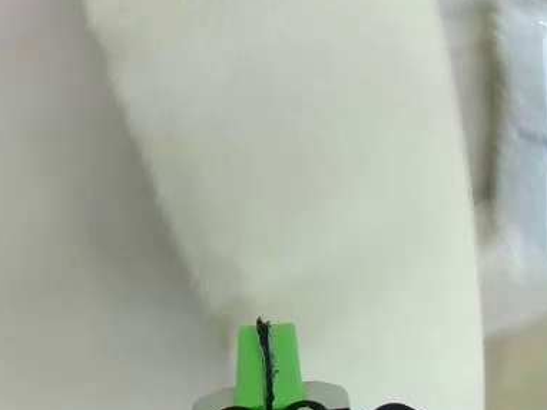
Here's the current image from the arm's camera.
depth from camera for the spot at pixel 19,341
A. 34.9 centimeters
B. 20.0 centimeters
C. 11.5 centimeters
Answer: A
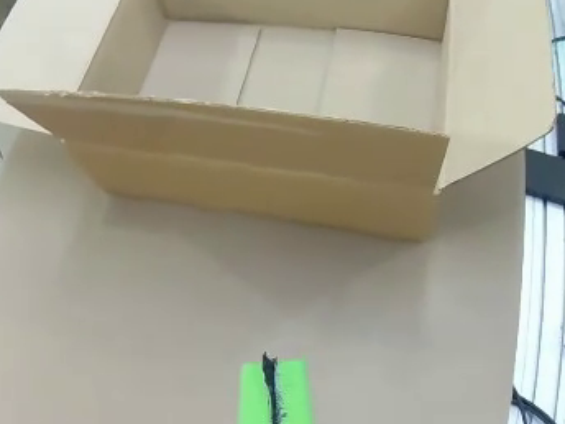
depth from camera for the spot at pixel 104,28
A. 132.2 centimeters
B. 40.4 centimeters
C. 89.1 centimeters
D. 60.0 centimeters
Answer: D
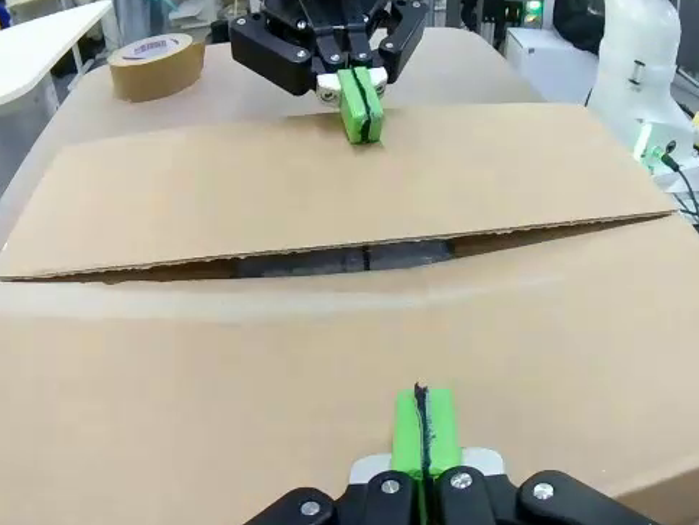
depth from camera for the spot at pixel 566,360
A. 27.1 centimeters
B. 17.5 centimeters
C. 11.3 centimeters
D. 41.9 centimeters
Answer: B
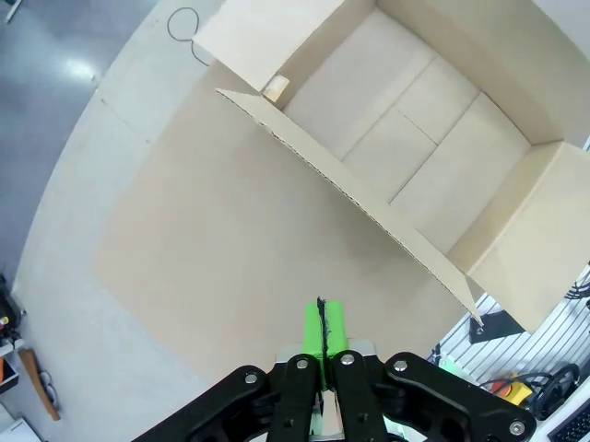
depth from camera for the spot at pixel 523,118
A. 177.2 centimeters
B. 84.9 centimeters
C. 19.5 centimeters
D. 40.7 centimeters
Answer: D
